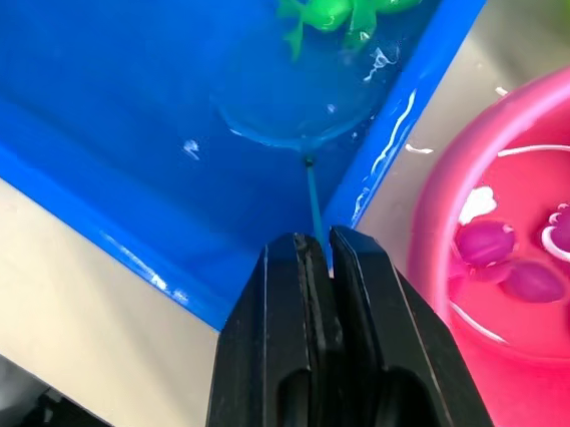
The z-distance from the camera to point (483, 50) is 17 centimeters.
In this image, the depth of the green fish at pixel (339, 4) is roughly 15 centimeters.
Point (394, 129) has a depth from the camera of 11 centimeters.
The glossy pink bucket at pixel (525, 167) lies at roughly 16 centimeters from the camera.
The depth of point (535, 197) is 16 centimeters.
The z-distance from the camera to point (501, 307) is 16 centimeters.
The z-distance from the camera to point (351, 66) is 16 centimeters.
